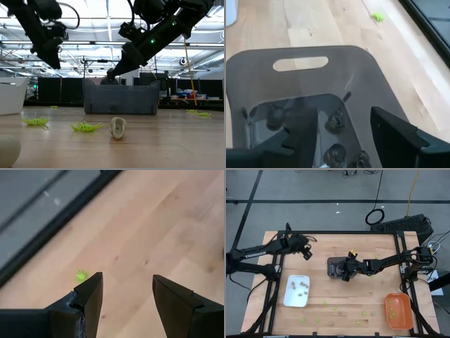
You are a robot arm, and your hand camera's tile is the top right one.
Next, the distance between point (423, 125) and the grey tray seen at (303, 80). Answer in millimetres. Approximately 188 mm
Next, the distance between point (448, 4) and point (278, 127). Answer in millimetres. Approximately 3173 mm
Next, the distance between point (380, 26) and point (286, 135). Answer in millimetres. Approximately 353 mm
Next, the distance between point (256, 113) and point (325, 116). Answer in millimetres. Approximately 81 mm
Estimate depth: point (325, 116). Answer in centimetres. Approximately 21.8 cm
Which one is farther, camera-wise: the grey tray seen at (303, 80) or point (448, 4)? Point (448, 4)
